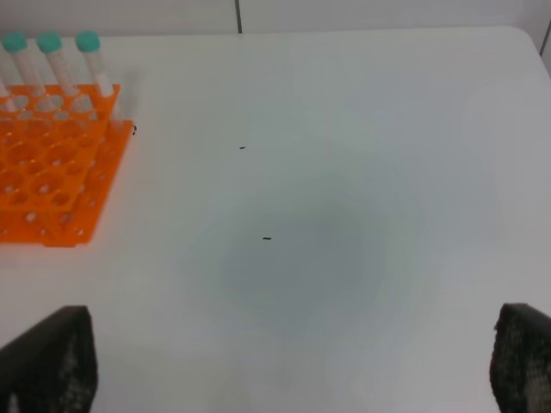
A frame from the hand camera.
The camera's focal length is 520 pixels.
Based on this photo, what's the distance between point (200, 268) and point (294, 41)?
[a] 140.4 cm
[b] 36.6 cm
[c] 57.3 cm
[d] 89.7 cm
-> [b] 36.6 cm
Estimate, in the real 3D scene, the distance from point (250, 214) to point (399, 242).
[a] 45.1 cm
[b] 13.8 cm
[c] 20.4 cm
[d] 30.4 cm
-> [b] 13.8 cm
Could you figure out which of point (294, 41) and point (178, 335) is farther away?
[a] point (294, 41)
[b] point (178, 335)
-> [a] point (294, 41)
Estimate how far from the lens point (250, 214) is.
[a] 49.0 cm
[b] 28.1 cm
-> [a] 49.0 cm
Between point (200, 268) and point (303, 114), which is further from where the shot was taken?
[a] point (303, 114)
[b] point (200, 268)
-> [a] point (303, 114)
